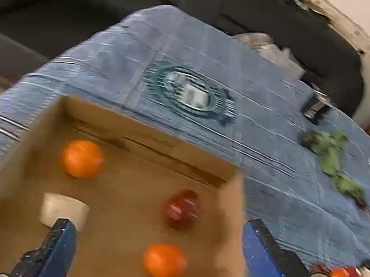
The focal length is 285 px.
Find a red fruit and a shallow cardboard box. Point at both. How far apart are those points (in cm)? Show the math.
Red fruit: pixel (182, 209), depth ≈ 24.6 cm
Shallow cardboard box: pixel (231, 252), depth ≈ 24.0 cm
Difference across the image ≈ 6.0 cm
Depth difference = 24.6 − 24.0 = 0.6 cm
Straight-line distance = √(difference across the image² + depth difference²) = √(6.0² + 0.6²) = 6.0 cm
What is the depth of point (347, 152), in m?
0.541
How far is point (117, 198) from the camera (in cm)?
25.5
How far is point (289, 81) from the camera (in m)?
0.648
